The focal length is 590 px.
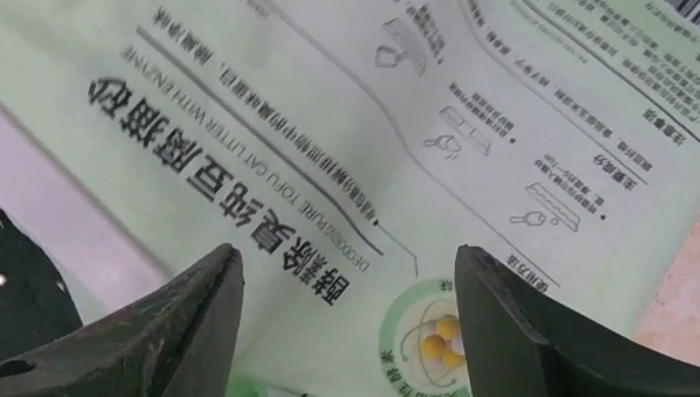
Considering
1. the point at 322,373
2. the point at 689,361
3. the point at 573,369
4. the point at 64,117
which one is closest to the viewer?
the point at 573,369

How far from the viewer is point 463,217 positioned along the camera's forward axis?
21.8 cm

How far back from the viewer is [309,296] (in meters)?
0.21

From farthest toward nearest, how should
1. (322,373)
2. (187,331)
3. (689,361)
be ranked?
(689,361), (322,373), (187,331)

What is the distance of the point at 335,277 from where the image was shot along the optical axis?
212mm

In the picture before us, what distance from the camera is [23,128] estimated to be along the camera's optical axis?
178 mm

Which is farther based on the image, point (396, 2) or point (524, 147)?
point (524, 147)

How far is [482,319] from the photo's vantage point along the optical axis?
0.398ft

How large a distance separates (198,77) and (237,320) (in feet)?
0.27

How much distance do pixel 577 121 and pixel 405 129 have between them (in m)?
0.07

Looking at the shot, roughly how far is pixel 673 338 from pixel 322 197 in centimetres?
19.6

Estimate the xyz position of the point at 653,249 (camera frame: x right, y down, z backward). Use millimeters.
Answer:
(114, 19, -217)

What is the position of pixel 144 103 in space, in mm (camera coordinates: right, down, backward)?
(-63, -29, -181)

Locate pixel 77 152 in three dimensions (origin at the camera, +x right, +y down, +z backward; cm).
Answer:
(-8.2, -1.4, -17.9)

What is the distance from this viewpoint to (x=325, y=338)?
211 mm

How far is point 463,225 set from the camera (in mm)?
218

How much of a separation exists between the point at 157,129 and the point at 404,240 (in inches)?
3.73

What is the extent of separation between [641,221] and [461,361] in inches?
3.36

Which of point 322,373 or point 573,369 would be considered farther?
point 322,373

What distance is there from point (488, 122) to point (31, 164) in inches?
6.11

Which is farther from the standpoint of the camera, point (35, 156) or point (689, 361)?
point (689, 361)

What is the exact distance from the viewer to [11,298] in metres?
0.21

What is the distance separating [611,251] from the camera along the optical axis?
0.712 ft
